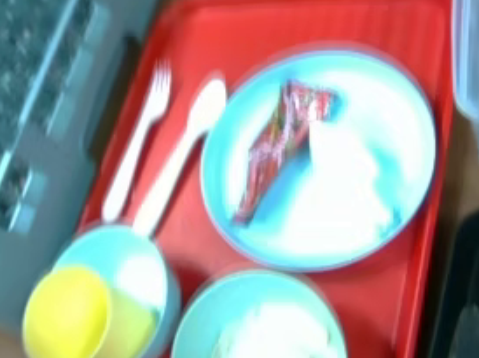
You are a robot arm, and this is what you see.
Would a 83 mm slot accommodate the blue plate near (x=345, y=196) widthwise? No
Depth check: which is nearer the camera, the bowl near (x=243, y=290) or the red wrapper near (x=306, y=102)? The bowl
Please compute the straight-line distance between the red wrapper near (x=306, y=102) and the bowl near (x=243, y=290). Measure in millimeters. 165 mm
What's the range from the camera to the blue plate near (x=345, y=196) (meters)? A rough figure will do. 0.43 m
